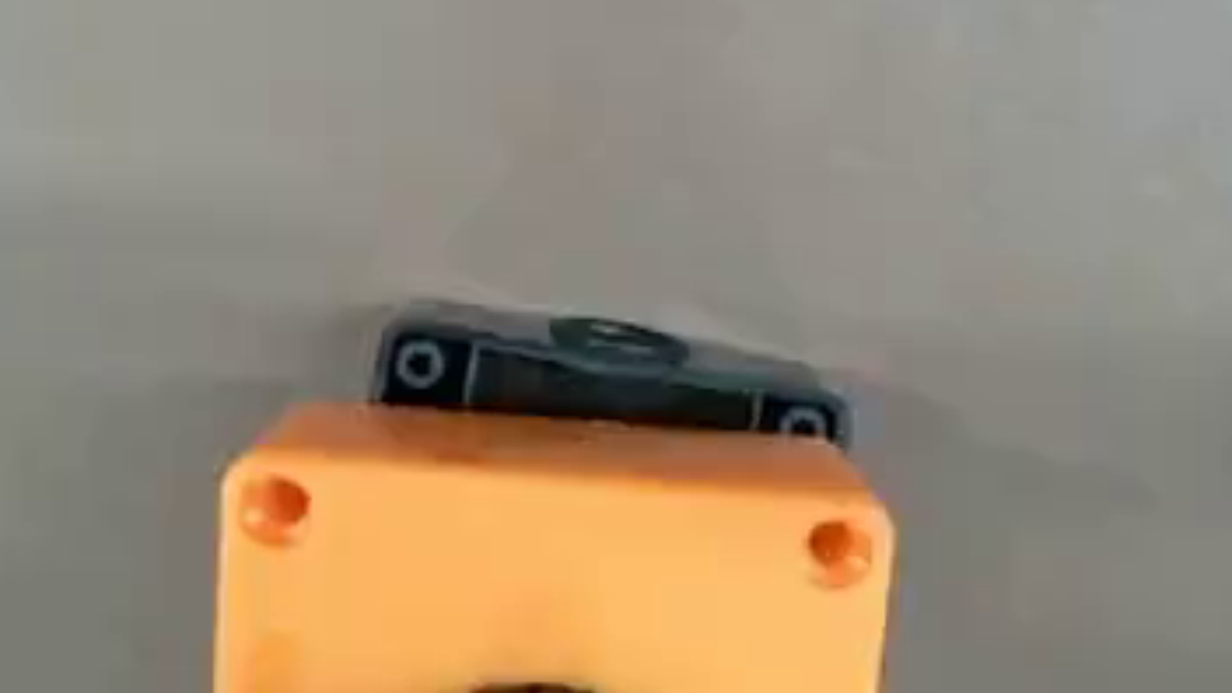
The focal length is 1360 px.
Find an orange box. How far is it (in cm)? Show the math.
Position in the image: (421, 558)
Opposite edges: (219, 653), (877, 681)
Size in pixels = sqrt((877 - 219)^2 + (681 - 653)^2) = 659 px
Actual size ≈ 7.9 cm
Depth = focal length * actual size / size in pixels = 1360 * 7.9 / 659 = 16.3 cm
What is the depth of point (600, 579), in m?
0.16
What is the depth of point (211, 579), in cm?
23.4
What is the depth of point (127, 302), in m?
0.23
